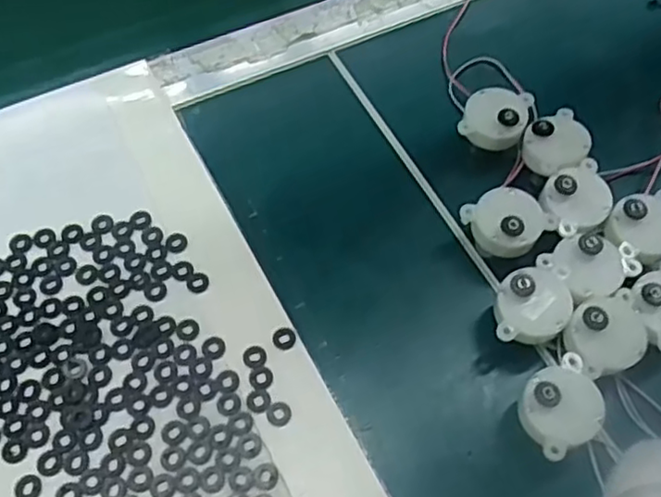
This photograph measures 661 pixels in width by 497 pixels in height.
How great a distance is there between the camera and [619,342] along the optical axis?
0.28 meters

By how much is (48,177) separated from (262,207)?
0.372 feet

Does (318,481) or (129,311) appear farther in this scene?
(129,311)

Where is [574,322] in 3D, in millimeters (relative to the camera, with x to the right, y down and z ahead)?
(105, 32, 286)

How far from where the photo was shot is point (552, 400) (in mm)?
265

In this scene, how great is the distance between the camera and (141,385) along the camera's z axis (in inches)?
11.59

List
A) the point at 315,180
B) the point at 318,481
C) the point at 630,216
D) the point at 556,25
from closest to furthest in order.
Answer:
the point at 318,481, the point at 630,216, the point at 315,180, the point at 556,25

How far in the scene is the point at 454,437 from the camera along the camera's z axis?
0.29 metres

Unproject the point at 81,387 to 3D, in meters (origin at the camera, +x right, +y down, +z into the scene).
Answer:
(-0.109, 0.061, 0.292)

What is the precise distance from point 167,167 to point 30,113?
0.09 meters

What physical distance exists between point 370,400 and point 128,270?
0.430ft

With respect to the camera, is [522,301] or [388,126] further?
[388,126]

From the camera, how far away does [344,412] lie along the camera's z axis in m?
0.29

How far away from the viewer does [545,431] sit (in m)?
0.27

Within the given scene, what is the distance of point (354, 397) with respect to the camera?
0.29 meters

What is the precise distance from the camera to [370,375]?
0.980 ft

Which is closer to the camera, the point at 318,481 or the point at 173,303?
the point at 318,481

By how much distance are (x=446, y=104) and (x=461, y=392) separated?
16.3 centimetres

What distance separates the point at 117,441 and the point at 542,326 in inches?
7.41

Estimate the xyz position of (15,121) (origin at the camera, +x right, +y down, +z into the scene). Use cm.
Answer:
(-17.4, -7.0, 36.6)

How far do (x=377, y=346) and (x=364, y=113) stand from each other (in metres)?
0.14

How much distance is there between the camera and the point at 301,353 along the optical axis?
30.3 cm

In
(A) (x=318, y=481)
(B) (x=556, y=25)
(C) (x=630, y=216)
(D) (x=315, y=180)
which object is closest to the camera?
(A) (x=318, y=481)
